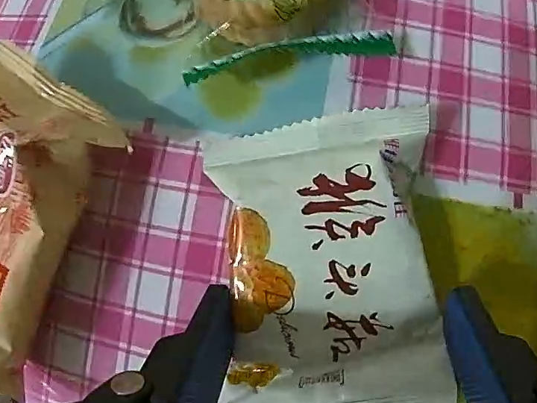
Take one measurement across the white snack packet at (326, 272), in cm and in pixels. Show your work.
Real span ≈ 5.1 cm
Edge pixels: (231, 281), (425, 263)
Span in the image = sqrt((425 - 231)^2 + (281 - 263)^2) = 195 px
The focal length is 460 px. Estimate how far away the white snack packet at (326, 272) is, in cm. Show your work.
Distance from the camera = focal length * real span / span in the image = 460 * 5.1 / 195 = 12.0 cm
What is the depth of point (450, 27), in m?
0.159
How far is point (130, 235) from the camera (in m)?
0.133
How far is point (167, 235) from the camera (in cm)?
13.4
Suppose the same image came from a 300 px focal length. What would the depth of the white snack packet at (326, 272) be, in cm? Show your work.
Distance from the camera = focal length * real span / span in the image = 300 * 5.1 / 195 = 7.8 cm
